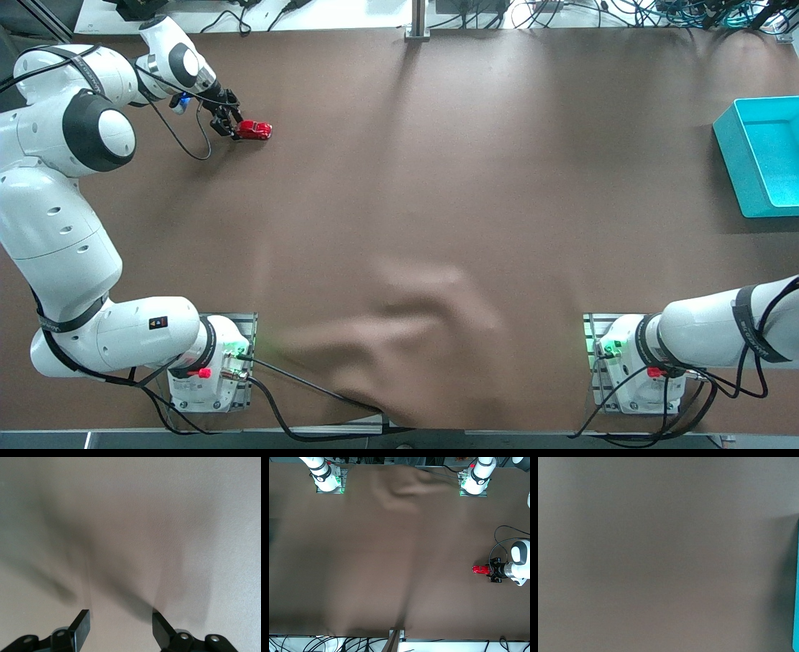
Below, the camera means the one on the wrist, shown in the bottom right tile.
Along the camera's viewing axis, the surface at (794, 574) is 517 mm out.
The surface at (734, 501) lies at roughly 483 mm from the camera.
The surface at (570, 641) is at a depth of 528 mm.
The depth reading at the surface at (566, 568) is 497 mm.
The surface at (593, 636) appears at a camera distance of 528 mm.
